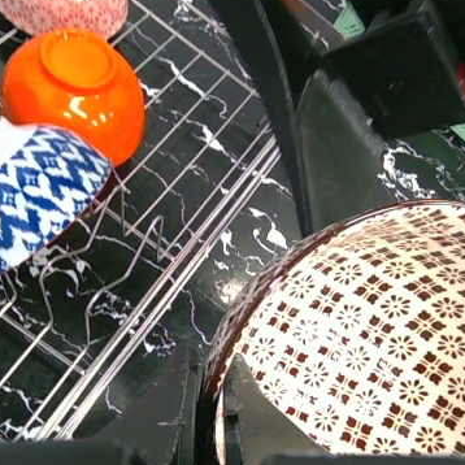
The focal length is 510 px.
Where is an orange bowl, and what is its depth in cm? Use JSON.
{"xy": [74, 90], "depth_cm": 33.8}
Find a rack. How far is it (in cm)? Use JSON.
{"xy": [0, 357], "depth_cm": 34.8}
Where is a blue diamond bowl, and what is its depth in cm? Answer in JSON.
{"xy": [13, 208], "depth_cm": 26.4}
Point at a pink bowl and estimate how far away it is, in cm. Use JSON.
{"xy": [57, 0], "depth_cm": 39.0}
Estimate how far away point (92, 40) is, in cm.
35.5
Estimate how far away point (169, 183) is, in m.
0.438
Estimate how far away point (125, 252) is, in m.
0.404
